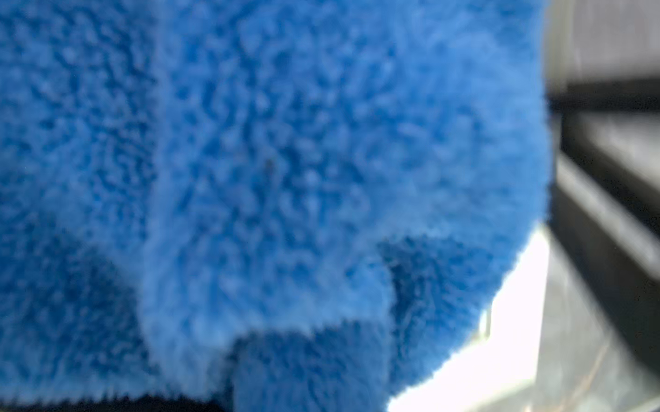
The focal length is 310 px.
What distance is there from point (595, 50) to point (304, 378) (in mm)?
159

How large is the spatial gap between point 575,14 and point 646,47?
0.045 metres

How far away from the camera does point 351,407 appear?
0.057 metres

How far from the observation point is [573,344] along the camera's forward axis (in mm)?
189

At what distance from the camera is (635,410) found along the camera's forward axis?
0.240 meters

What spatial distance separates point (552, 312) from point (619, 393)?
102 millimetres

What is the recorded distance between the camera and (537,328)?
17.3 cm

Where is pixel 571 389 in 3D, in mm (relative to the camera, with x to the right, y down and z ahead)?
(133, 95, 203)

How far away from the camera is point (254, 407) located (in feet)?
0.181

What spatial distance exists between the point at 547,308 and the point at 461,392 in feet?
0.185

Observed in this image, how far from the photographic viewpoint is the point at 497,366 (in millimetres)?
170

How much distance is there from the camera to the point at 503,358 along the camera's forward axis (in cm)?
17.0

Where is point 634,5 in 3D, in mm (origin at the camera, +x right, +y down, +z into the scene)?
(121, -76, 135)

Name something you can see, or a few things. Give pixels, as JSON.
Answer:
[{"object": "plush blue cloth", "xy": [233, 141]}]

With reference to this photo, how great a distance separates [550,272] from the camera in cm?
16.3
